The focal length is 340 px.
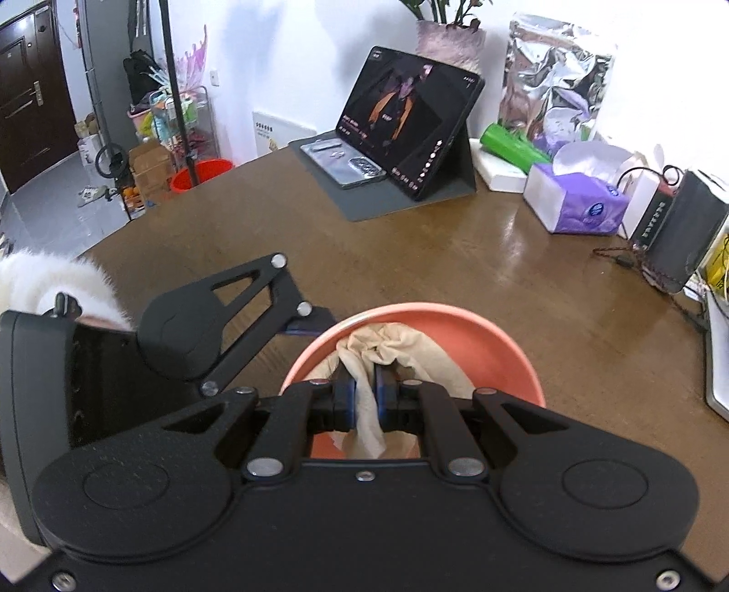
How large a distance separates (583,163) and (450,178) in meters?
0.213

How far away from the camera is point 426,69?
1.405ft

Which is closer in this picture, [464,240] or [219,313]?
[219,313]

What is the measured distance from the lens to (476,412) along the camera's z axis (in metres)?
0.083

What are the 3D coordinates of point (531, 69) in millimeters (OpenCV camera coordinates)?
(293, -389, 461)

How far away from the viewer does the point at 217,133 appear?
5.218 ft

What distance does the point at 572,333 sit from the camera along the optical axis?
0.311 m

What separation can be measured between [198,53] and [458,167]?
1688mm

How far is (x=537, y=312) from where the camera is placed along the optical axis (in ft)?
1.083

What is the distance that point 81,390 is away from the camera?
89 millimetres

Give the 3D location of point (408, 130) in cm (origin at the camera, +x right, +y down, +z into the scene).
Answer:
(6.3, -23.4, 46.3)

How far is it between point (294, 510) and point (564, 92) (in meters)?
0.653

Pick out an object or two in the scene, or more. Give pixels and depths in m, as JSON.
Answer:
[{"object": "glossy bench", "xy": [524, 255], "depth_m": 0.393}]

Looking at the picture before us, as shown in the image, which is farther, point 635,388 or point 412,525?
point 635,388

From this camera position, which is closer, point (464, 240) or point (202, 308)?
point (202, 308)

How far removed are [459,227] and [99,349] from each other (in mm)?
408

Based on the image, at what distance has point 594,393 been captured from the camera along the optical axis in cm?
26.1

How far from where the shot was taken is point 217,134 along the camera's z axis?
159.9 centimetres
